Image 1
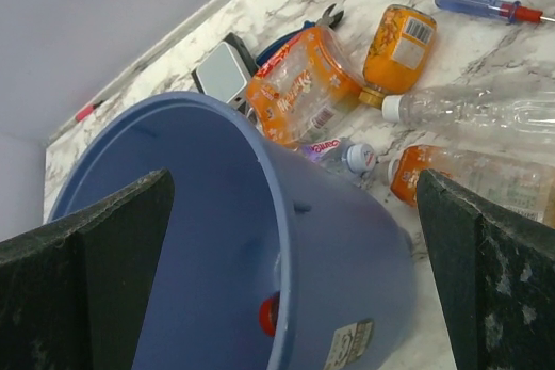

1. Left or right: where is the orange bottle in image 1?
right
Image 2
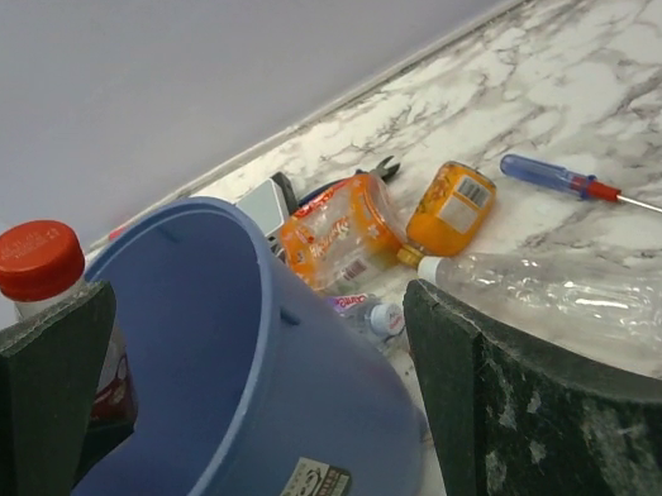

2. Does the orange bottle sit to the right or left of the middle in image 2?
right
